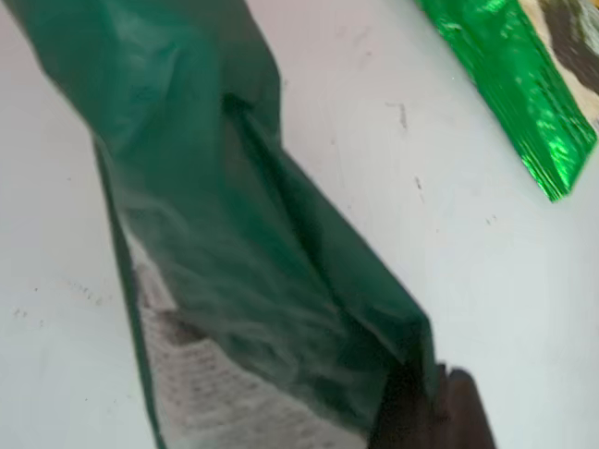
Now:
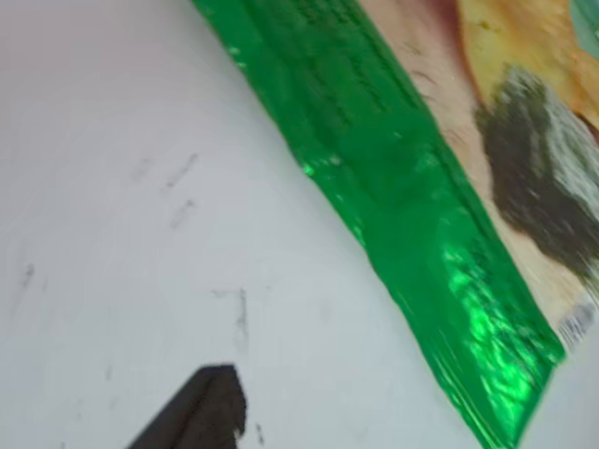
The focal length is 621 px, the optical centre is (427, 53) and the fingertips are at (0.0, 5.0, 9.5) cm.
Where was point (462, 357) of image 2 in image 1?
[536, 138]
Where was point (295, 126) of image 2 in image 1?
[433, 5]
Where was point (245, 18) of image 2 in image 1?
out of view
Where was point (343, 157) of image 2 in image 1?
[462, 23]
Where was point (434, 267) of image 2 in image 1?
[520, 82]
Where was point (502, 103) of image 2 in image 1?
out of view
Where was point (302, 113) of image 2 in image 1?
out of view
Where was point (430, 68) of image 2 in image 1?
out of view
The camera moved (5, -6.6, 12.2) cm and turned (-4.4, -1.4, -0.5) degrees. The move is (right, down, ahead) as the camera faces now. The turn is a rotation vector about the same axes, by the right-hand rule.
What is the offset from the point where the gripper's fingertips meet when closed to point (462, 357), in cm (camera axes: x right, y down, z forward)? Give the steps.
Same point in image 1: (536, 138)
Lens distortion: small
With the camera's turn undone = (536, 138) rotated by (4.4, 1.4, 0.5) degrees = (550, 91)
Parallax in y = 91 - 357 = -266 px
Pixels from centre = 91 - 53 = 38 px
Depth = (focal length * move down - pixels from centre * move ahead) / parallax = (621 * (-6.6) - 38 * 12.2) / (-266) = (-4098.6 - 463.6) / (-266) = -4562.2 / (-266) = 17.2 cm
Right of the camera ≈ 1.0 cm
Down from the camera ≈ 7.9 cm
Offset = (right, down, depth) - fingertips = (1.0, 7.9, 17.2) - (0.0, 5.0, 9.5) = (1.0, 2.9, 7.7) cm
Would closing now pinch that exact spot? no
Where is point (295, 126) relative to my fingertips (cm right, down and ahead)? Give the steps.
Same point in image 1: (433, 5)
Lens distortion: small
With the camera's turn undone = (433, 5) rotated by (4.4, 1.4, 0.5) degrees = (449, -43)
Parallax in y = -43 - 126 = -169 px
Pixels from centre = -43 - 53 = -96 px
Depth = (focal length * move down - pixels from centre * move ahead) / parallax = (621 * (-6.6) - (-96) * 12.2) / (-169) = (-4098.6 - (-1171.2)) / (-169) = -2927.4 / (-169) = 17.3 cm
Right of the camera = (x - centre x) * depth / focal length = (295 - 427) * 17.3 / 621 = -3.7 cm
Down from the camera = (y - centre y) * depth / focal length = (126 - 53) * 17.3 / 621 = 2.0 cm
Offset = (right, down, depth) - fingertips = (-3.7, 2.0, 17.3) - (0.0, 5.0, 9.5) = (-3.7, -3.0, 7.8) cm
Would closing now pinch that exact spot? no
